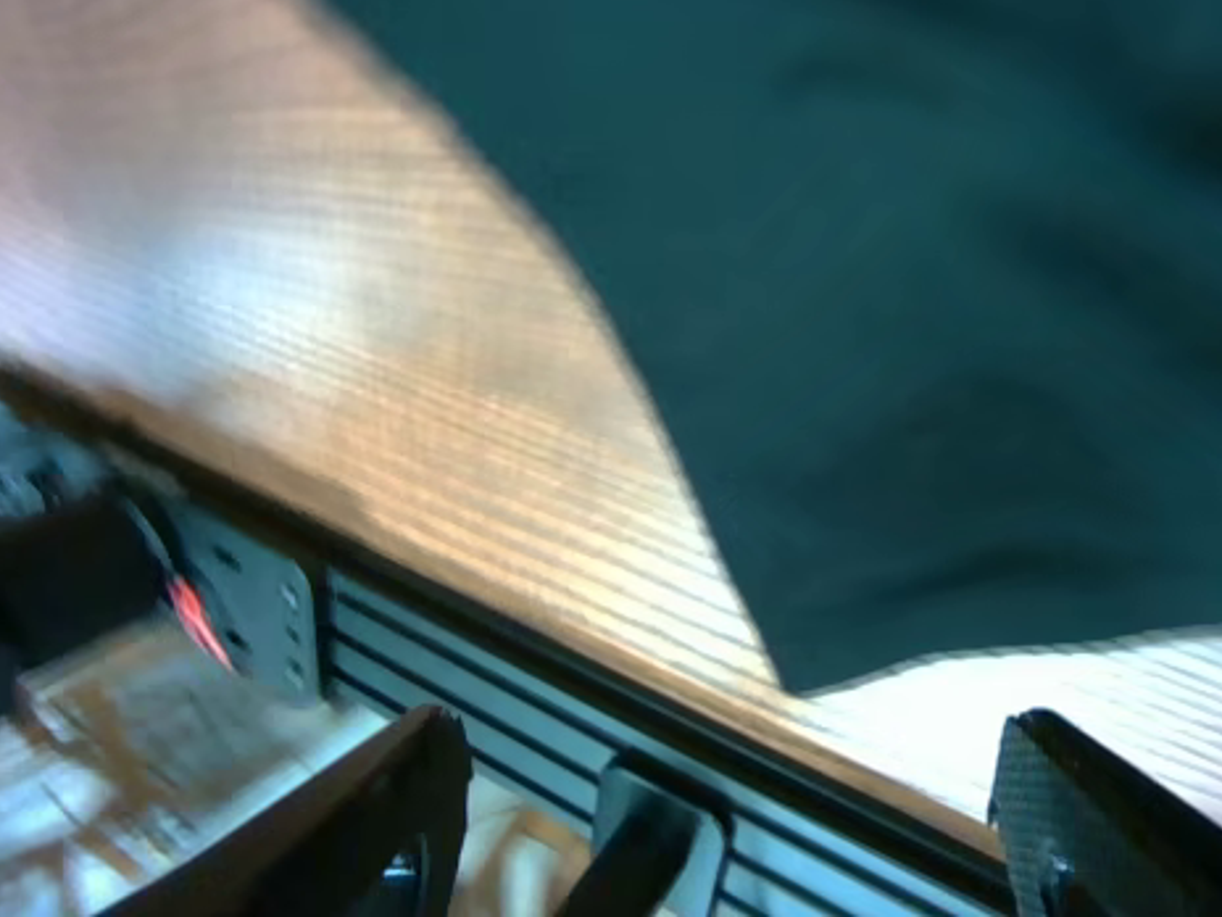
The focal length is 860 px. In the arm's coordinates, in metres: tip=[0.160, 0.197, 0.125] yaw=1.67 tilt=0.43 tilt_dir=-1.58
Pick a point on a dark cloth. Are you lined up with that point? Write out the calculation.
Dark cloth: pixel (1073, 254)
Going straight down, the gripper lands at: (962, 397)
Error right in the image ≈ 0.021 m
Error up in the image ≈ 0.036 m
Image right, in the arm's axes = (cos(yaw), sin(yaw)) = (cos(1.67), sin(1.67)) = (-0.099, 0.995)
Image up, in the arm's axes = (-sin(yaw), cos(yaw)) = (-0.995, -0.099)
Move = error right × image right + error up × image up = 0.021 × (-0.099, 0.995) + 0.036 × (-0.995, -0.099) = (-0.038, 0.017) m
Goal = tip + move = (0.160, 0.197) + (-0.038, 0.017) = (0.122, 0.214) m
Length of the move = √((-0.038)² + 0.017²) = 0.042 m
Lined up (within 0.02 m)? 0.042 ≥ 0.02, so no
